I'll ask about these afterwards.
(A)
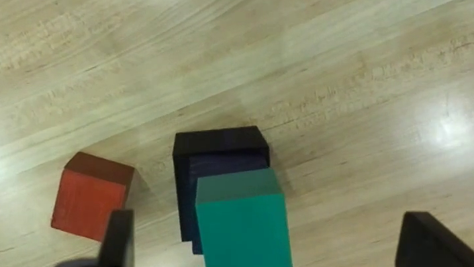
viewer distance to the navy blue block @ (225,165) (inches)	12.2
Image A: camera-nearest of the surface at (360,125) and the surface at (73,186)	surface at (73,186)
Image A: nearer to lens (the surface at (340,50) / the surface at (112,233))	surface at (112,233)
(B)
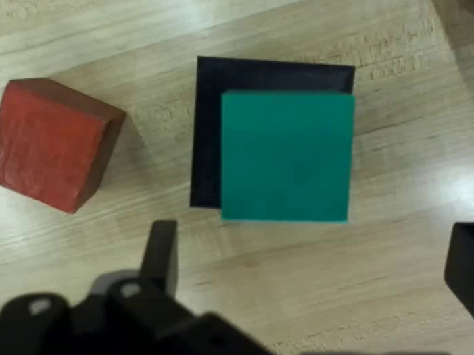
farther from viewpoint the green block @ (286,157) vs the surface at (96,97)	surface at (96,97)
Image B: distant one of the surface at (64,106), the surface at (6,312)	surface at (64,106)
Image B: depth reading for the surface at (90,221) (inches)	11.7
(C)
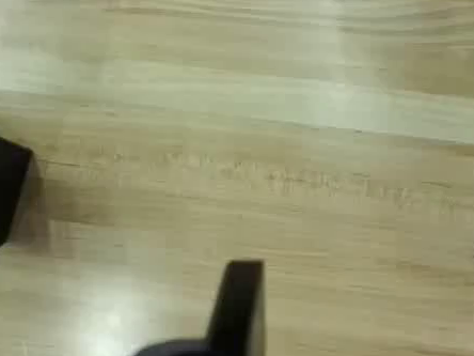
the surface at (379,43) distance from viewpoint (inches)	17.3
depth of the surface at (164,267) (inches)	19.8
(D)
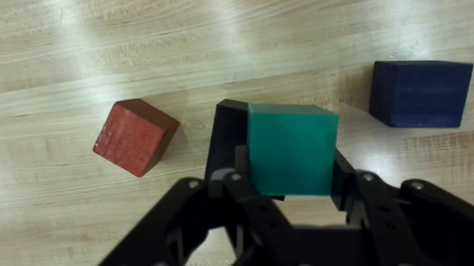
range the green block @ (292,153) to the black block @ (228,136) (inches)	2.7
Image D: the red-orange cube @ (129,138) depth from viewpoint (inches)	9.3
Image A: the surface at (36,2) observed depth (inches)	14.4
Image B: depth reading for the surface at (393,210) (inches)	11.6
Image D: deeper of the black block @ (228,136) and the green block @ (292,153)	black block
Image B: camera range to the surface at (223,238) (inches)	11.8
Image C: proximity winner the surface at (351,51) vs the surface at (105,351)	surface at (351,51)
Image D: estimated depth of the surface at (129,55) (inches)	10.8
